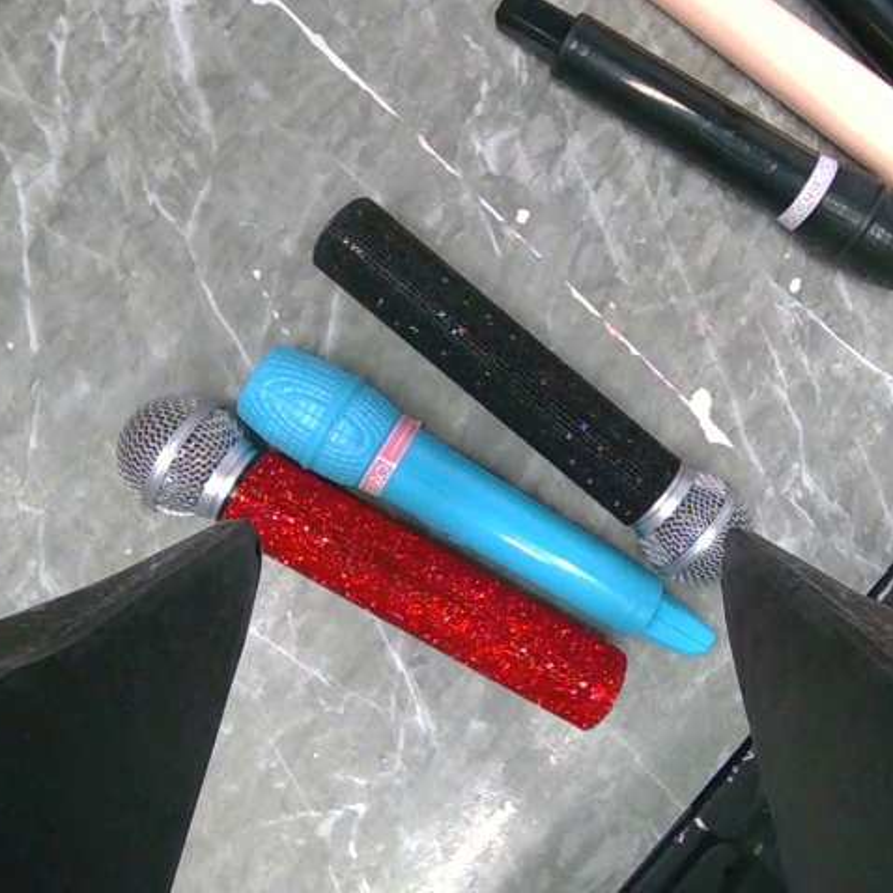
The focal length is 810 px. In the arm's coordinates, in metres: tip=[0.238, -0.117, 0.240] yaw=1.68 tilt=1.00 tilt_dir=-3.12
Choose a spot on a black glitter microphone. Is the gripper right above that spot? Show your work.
Black glitter microphone: at (664, 499)
Spot straight below the gripper: (446, 537)
Gap right in the image: about 0.093 m
Gap up in the image: about 0.017 m
Image right, in the arm's axes = (cos(yaw), sin(yaw)) = (cos(1.68), sin(1.68)) = (-0.109, 0.994)
Image up, in the arm's axes = (-sin(yaw), cos(yaw)) = (-0.994, -0.109)
Move = gap right * image right + gap up * image up = 0.093 * (-0.109, 0.994) + 0.017 * (-0.994, -0.109) = (-0.027, 0.091) m
Goal = tip + move = (0.238, -0.117) + (-0.027, 0.091) = (0.211, -0.026) m
Distance to move = sqrt((-0.027)^2 + 0.091^2) = 0.095 m
Lined up (within 0.02 m)? 0.095 >= 0.02, so no
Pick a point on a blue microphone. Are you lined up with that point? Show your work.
Blue microphone: at (333, 425)
Spot straight below the gripper: (446, 537)
Gap right in the image: about -0.047 m
Gap up in the image: about 0.045 m
Image right, in the arm's axes = (cos(yaw), sin(yaw)) = (cos(1.68), sin(1.68)) = (-0.109, 0.994)
Image up, in the arm's axes = (-sin(yaw), cos(yaw)) = (-0.994, -0.109)
Move = gap right * image right + gap up * image up = -0.047 * (-0.109, 0.994) + 0.045 * (-0.994, -0.109) = (-0.040, -0.052) m
Goal = tip + move = (0.238, -0.117) + (-0.040, -0.052) = (0.198, -0.169) m
Distance to move = sqrt((-0.040)^2 + (-0.052)^2) = 0.066 m
Lined up (within 0.02 m)? 0.066 >= 0.02, so no
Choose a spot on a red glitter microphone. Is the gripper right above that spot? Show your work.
Red glitter microphone: at (195, 467)
Spot straight below the gripper: (446, 537)
Gap right in the image: about -0.102 m
Gap up in the image: about 0.027 m
Image right, in the arm's axes = (cos(yaw), sin(yaw)) = (cos(1.68), sin(1.68)) = (-0.109, 0.994)
Image up, in the arm's axes = (-sin(yaw), cos(yaw)) = (-0.994, -0.109)
Move = gap right * image right + gap up * image up = -0.102 * (-0.109, 0.994) + 0.027 * (-0.994, -0.109) = (-0.016, -0.104) m
Goal = tip + move = (0.238, -0.117) + (-0.016, -0.104) = (0.222, -0.221) m
Distance to move = sqrt((-0.016)^2 + (-0.104)^2) = 0.105 m
Lined up (within 0.02 m)? 0.105 >= 0.02, so no
